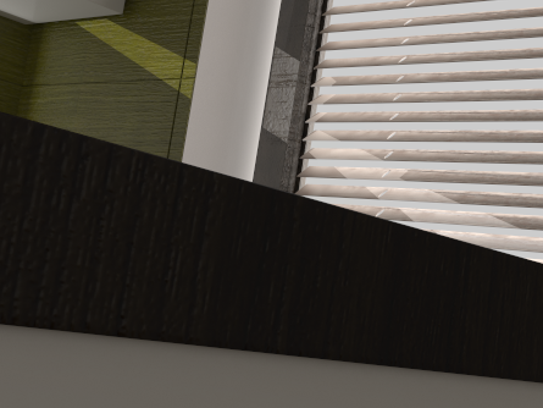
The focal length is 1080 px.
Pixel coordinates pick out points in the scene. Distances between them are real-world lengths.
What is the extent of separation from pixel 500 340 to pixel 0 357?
9.4 inches

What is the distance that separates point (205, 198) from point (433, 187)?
34.1ft

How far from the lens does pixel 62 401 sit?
303mm

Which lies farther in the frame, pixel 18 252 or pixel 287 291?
pixel 287 291

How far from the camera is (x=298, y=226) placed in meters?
0.36

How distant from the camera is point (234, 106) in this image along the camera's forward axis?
2091 mm

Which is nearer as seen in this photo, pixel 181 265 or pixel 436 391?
pixel 181 265

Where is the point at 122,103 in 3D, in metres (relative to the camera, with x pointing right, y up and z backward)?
(-0.29, 0.20, -2.15)

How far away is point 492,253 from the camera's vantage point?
449 mm

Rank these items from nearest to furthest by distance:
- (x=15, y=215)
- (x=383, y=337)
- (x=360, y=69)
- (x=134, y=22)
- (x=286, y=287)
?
(x=15, y=215) → (x=286, y=287) → (x=383, y=337) → (x=134, y=22) → (x=360, y=69)

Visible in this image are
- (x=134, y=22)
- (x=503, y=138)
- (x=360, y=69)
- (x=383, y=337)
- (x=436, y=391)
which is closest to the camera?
(x=383, y=337)

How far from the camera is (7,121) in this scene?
11.1 inches

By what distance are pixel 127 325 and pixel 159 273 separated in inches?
0.7

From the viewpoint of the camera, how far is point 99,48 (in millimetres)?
2230

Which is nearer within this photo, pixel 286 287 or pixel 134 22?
pixel 286 287

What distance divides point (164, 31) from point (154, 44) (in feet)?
0.11

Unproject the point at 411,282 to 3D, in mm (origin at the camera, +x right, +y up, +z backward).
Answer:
(53, -30, -409)

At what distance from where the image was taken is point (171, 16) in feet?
6.86

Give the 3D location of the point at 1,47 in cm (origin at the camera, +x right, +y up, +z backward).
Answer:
(-58, 34, -236)

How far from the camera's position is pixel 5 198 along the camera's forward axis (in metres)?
0.28

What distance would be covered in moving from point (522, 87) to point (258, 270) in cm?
1081

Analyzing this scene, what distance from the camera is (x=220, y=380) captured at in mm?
346

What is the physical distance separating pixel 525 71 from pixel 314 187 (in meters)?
0.48
